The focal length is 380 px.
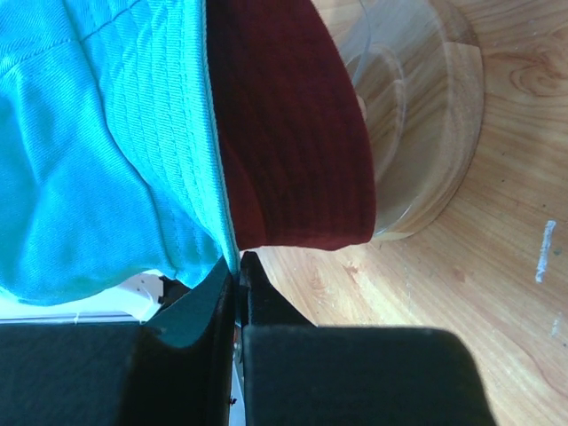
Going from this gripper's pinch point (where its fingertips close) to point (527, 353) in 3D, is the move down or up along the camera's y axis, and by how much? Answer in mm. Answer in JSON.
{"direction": "down", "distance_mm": 40}

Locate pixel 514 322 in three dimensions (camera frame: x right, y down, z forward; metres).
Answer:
(0.100, 0.048, 0.173)

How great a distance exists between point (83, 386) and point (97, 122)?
0.134 m

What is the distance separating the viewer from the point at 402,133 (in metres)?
0.216

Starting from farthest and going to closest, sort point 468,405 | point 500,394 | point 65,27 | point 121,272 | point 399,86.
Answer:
point 399,86
point 500,394
point 121,272
point 65,27
point 468,405

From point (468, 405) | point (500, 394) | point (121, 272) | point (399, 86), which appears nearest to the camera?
point (468, 405)

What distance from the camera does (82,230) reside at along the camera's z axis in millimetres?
149

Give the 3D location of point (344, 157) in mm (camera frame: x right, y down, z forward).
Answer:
(24, -22, 156)

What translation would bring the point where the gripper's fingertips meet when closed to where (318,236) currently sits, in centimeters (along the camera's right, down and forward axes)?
(3.2, -0.8, 2.6)

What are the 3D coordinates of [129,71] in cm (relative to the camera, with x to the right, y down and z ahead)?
(-5.5, -5.1, 13.2)

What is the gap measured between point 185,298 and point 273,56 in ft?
0.300

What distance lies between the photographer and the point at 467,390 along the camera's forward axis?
32 mm

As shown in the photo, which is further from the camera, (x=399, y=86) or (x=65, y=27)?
(x=399, y=86)

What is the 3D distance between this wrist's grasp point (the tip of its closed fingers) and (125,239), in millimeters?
49

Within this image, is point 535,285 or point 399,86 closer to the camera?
point 535,285

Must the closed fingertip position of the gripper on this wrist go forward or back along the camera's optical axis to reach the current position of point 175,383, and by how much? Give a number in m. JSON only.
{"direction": "back", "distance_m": 0.102}

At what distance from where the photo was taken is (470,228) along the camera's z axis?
0.197 meters

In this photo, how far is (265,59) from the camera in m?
0.137

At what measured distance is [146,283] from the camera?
1.999 ft

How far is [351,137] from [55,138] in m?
0.117

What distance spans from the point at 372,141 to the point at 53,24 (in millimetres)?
175

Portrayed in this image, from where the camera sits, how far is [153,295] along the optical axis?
1.985ft

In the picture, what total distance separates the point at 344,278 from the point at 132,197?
8.25 inches

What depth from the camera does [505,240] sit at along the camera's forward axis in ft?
0.585

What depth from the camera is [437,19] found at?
197mm

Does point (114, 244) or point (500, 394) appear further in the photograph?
point (500, 394)

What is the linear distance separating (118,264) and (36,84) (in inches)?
2.99
